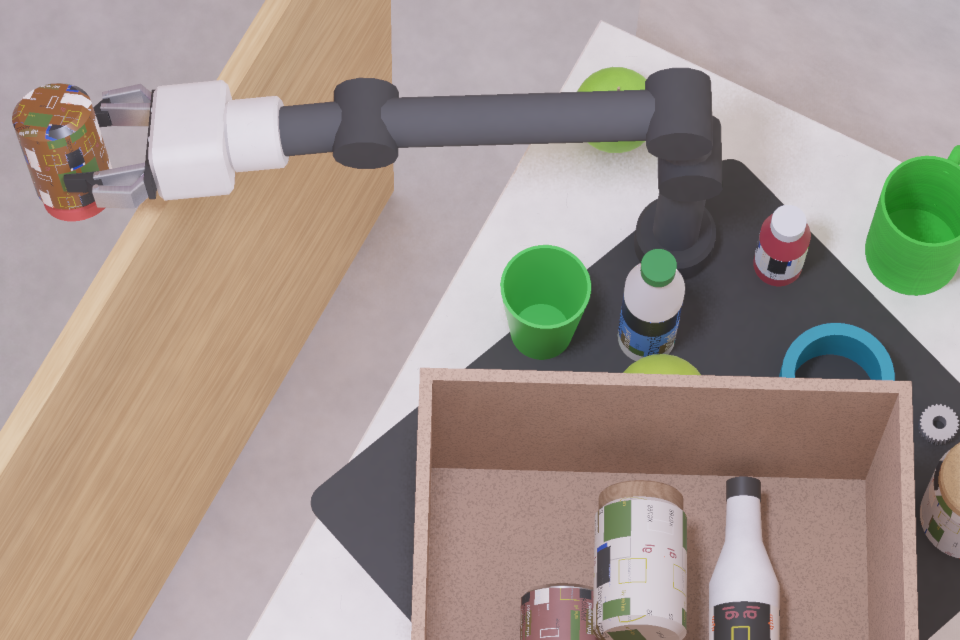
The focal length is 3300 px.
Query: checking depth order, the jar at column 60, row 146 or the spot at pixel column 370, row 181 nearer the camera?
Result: the jar at column 60, row 146
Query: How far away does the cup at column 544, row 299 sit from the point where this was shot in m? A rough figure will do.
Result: 2.9 m
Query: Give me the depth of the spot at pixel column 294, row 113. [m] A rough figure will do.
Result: 2.7 m
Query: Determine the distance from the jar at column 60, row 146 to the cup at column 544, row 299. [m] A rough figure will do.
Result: 0.5 m
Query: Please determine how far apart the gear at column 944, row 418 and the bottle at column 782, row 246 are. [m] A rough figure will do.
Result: 0.2 m
